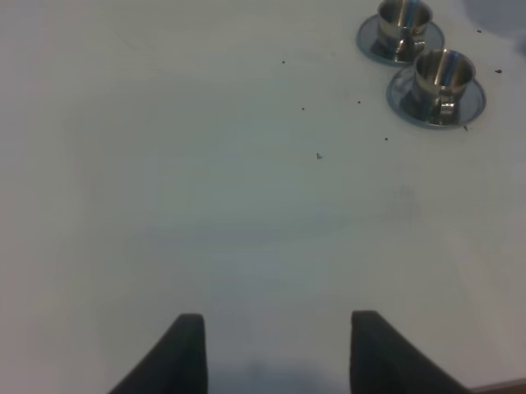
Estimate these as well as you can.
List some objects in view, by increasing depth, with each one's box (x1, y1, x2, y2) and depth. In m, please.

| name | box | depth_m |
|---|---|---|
| metal saucer | [386, 66, 487, 129] | 0.532 |
| metal cup | [410, 49, 476, 124] | 0.537 |
| metal cup | [377, 0, 432, 62] | 0.596 |
| metal saucer | [357, 15, 445, 65] | 0.619 |

